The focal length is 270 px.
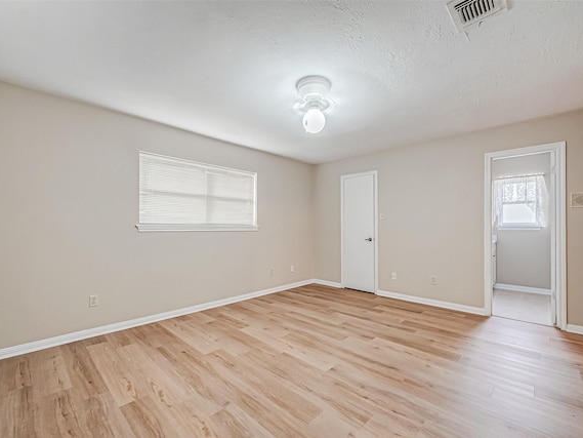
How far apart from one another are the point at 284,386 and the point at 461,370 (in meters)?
1.46

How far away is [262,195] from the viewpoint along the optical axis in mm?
4722

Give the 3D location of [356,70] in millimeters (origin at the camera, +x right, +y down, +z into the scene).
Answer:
(534, -1229, 2235)

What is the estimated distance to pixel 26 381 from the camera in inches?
82.0

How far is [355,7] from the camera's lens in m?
1.60

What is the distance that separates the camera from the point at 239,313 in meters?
3.68

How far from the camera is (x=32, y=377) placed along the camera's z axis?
6.97 feet

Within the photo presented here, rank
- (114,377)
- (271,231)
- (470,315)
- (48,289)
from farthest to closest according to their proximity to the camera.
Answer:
(271,231) > (470,315) > (48,289) > (114,377)

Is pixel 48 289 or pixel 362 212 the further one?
pixel 362 212

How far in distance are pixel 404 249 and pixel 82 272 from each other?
4331 millimetres

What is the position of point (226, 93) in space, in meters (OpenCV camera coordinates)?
(-0.63, -1.22, 2.63)

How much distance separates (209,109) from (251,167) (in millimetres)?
1615

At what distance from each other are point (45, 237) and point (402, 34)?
356 cm

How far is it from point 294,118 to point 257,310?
2.61 meters

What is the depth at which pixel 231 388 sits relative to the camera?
6.54 feet

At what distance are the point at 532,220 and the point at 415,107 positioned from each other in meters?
3.82

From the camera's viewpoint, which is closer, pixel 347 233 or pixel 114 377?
pixel 114 377

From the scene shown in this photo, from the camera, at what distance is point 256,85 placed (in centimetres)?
247

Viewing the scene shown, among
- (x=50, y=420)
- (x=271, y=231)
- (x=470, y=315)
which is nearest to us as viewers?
(x=50, y=420)

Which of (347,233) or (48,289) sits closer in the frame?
(48,289)

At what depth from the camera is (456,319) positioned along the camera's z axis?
11.2ft

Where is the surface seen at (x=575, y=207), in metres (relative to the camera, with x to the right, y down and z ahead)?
(3.19, -0.13, 3.04)

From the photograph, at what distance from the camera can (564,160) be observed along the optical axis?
3091 mm
